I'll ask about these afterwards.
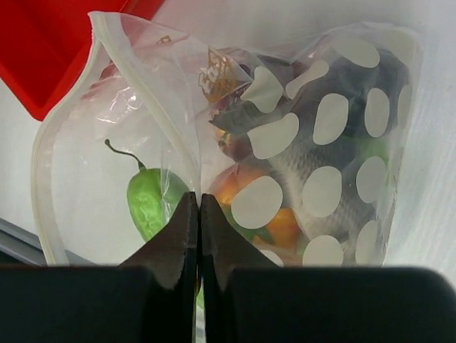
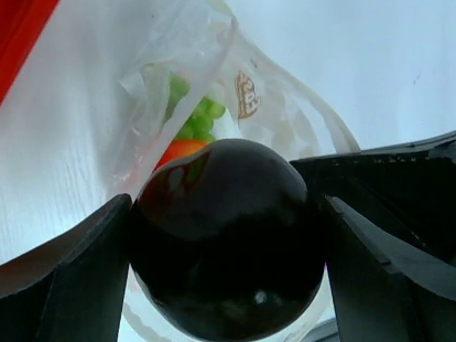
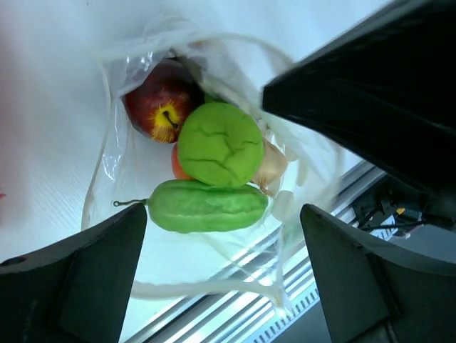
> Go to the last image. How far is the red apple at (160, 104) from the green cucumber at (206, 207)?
9.2 centimeters.
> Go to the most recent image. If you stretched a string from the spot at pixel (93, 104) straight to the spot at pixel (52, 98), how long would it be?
4.1 centimeters.
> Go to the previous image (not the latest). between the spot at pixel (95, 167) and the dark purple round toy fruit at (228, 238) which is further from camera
The spot at pixel (95, 167).
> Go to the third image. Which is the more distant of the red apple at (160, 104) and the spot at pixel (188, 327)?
The spot at pixel (188, 327).
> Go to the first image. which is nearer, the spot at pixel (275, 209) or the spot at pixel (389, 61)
The spot at pixel (275, 209).
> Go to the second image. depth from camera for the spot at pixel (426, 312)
7.0 centimeters.
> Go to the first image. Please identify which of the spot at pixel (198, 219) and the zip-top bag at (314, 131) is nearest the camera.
The spot at pixel (198, 219).
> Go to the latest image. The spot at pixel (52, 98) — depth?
30.1 centimeters.
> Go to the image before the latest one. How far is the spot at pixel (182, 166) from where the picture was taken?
13.3 centimeters.
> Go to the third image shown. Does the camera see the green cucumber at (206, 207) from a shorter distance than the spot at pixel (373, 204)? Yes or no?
Yes.
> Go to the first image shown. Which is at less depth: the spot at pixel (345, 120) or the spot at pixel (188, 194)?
The spot at pixel (188, 194).
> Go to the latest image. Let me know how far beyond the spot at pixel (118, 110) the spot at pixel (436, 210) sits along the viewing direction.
8.2 centimeters.
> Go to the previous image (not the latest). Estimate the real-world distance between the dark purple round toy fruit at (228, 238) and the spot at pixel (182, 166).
2.8 centimeters.
